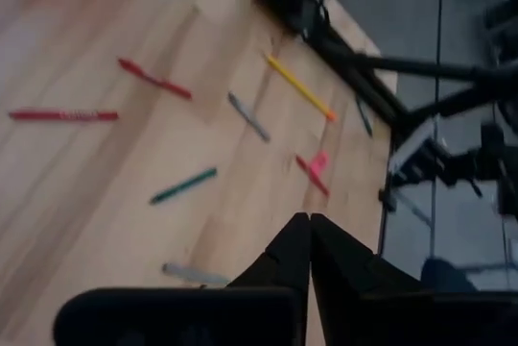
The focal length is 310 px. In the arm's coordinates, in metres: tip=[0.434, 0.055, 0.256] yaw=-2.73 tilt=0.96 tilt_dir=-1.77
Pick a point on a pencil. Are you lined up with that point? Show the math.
Pencil: at (275, 63)
Going straight down, the gripper lands at: (123, 275)
Offset right in the picture: about 0.165 m
Offset up in the picture: about 0.331 m
Picture right, in the arm's axes = (cos(yaw), sin(yaw)) = (cos(-2.73), sin(-2.73)) = (-0.916, -0.400)
Picture up, in the arm's axes = (-sin(yaw), cos(yaw)) = (0.400, -0.916)
Move = offset right * picture right + offset up * picture up = 0.165 * (-0.916, -0.400) + 0.331 * (0.400, -0.916) = (-0.019, -0.369) m
Target = tip + move = (0.434, 0.055) + (-0.019, -0.369) = (0.415, -0.314) m
Distance to move = sqrt((-0.019)^2 + (-0.369)^2) = 0.369 m
Lined up (within 0.02 m)? 0.369 >= 0.02, so no
